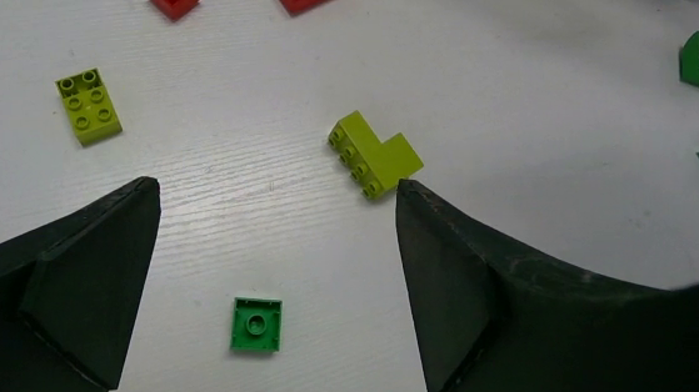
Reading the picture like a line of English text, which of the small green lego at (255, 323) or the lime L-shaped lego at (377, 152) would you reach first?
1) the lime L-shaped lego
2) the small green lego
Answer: 2
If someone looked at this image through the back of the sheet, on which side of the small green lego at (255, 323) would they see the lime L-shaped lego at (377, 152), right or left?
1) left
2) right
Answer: 1
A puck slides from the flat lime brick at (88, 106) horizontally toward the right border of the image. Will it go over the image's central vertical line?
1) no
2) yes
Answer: 2
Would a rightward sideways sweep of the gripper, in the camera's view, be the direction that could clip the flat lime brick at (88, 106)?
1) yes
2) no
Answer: 2
